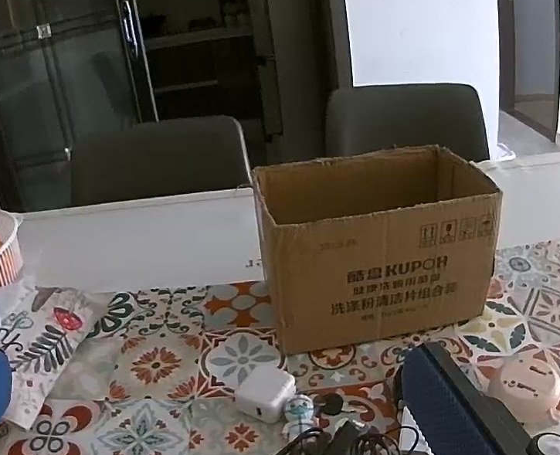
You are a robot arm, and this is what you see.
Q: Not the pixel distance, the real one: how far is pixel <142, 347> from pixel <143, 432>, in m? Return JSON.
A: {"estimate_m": 0.124}
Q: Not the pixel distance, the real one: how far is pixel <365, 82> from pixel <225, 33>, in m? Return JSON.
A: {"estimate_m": 2.007}
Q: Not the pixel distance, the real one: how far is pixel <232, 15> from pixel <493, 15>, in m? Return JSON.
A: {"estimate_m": 2.277}
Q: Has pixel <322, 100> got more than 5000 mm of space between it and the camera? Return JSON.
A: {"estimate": false}
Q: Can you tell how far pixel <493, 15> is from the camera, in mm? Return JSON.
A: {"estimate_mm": 1531}
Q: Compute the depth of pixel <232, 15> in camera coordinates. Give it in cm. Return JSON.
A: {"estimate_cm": 331.9}
